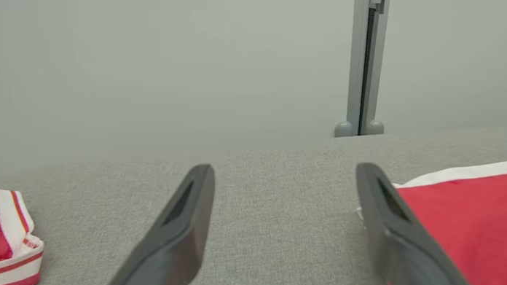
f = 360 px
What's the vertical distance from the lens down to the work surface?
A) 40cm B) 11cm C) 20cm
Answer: C
